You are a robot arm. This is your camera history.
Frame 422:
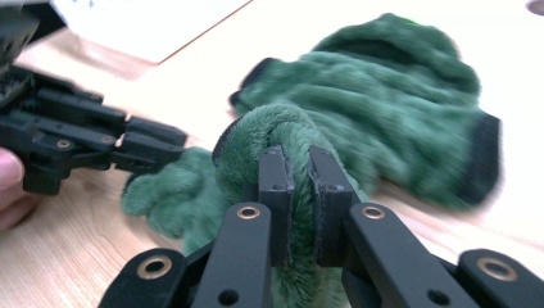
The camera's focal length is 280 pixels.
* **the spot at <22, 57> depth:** 36.1 centimetres
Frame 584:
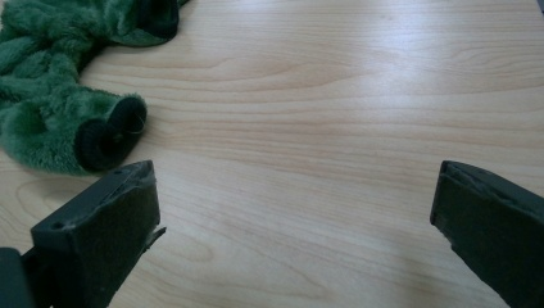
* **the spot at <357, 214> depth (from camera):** 12.0 centimetres
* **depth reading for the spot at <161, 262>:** 11.9 centimetres
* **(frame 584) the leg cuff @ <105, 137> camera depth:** 14.5 centimetres
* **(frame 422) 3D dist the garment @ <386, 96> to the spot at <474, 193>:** 7.6 centimetres
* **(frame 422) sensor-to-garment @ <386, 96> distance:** 18.4 centimetres
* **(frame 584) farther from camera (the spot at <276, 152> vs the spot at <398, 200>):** the spot at <276, 152>
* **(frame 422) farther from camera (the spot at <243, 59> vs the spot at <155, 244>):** the spot at <243, 59>
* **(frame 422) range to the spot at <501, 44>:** 24.5 centimetres
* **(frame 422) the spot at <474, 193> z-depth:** 14.5 centimetres
